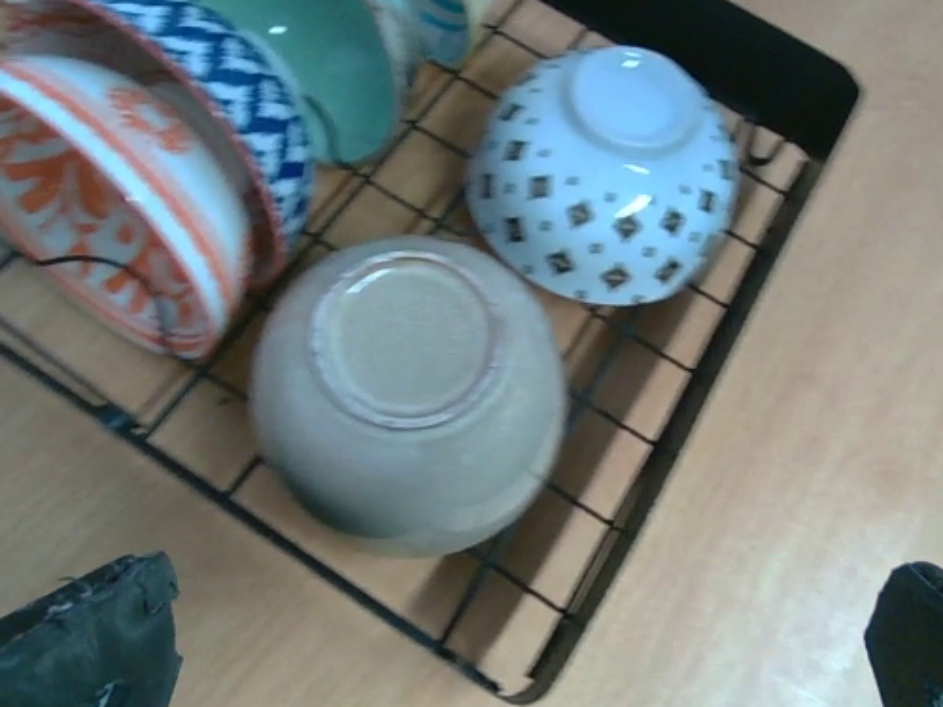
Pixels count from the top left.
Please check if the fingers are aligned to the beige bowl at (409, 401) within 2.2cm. No
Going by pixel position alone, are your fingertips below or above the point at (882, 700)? Above
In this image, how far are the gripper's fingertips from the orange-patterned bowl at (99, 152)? 17.8cm
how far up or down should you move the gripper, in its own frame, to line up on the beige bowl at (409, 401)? 3.8cm down
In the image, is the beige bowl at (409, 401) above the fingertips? Yes
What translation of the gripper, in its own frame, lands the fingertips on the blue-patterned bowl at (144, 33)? 11.1cm left, then 5.9cm up, then 15.5cm forward
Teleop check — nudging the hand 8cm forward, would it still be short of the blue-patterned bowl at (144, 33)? Yes
